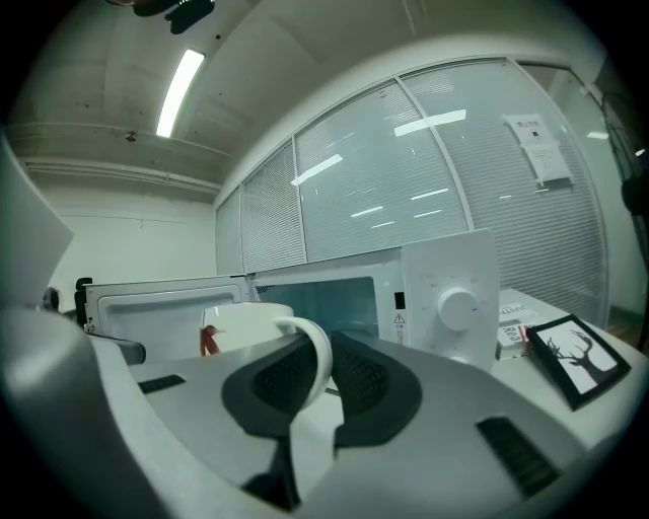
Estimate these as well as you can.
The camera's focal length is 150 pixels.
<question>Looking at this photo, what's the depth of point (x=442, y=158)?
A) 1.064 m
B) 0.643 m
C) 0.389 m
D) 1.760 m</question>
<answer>B)</answer>
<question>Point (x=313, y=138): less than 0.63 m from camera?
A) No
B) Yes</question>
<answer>A)</answer>
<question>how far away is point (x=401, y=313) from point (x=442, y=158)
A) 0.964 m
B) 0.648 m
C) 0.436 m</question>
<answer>A)</answer>
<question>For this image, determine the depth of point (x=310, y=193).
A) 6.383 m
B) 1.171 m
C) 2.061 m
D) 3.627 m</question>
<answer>B)</answer>
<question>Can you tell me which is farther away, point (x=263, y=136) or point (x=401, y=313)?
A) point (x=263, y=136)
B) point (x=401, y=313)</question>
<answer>A)</answer>
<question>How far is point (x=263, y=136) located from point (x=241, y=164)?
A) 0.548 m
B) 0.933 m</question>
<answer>A)</answer>
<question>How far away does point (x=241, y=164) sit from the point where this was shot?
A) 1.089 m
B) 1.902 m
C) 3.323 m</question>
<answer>B)</answer>
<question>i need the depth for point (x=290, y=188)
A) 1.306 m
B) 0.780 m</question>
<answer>A)</answer>
